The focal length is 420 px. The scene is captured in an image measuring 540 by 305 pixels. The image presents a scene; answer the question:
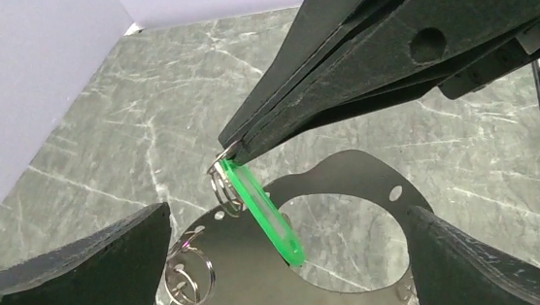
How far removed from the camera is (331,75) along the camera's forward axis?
0.374 ft

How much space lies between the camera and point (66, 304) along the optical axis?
8.7cm

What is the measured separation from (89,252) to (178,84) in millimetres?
598

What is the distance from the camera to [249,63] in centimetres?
64.5

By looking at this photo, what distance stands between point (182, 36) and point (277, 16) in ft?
0.598

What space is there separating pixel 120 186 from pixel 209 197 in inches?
5.66

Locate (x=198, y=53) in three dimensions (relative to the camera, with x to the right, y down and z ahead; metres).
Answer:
(-0.117, -0.163, 0.712)

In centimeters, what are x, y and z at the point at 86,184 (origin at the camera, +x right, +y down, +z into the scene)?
(-24.9, 4.4, 59.3)

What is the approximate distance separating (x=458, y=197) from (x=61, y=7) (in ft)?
2.325

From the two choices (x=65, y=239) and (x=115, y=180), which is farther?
(x=115, y=180)

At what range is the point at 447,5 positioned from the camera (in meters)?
0.089

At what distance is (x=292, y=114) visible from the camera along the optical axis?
0.413 feet

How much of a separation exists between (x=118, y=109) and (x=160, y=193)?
0.224 m

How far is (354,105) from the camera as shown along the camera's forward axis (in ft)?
0.505

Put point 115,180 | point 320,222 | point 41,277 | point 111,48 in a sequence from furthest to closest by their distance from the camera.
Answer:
point 111,48
point 115,180
point 320,222
point 41,277

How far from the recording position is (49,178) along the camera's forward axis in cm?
63.3

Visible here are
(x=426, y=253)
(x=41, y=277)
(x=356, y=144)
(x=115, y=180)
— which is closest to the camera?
(x=41, y=277)

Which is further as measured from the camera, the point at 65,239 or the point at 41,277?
the point at 65,239

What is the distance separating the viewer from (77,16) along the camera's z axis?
2.550 feet

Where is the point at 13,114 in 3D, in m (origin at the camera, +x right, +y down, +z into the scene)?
(-0.387, -0.058, 0.665)

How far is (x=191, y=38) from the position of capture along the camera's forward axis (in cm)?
75.6

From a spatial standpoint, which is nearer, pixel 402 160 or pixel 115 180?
pixel 402 160

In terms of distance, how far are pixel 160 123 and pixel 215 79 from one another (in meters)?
0.105
